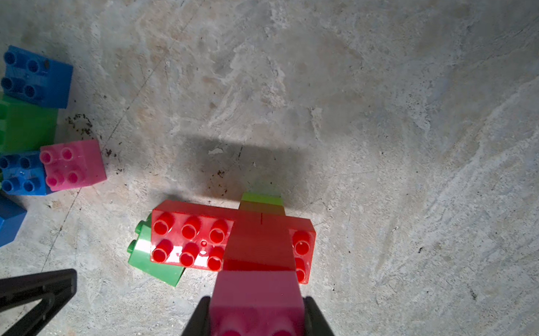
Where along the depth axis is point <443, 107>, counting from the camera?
0.193 m
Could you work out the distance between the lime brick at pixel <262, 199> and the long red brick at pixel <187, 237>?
0.068 m
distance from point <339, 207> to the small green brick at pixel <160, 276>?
0.144 m
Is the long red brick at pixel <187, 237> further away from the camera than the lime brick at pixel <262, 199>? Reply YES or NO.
NO
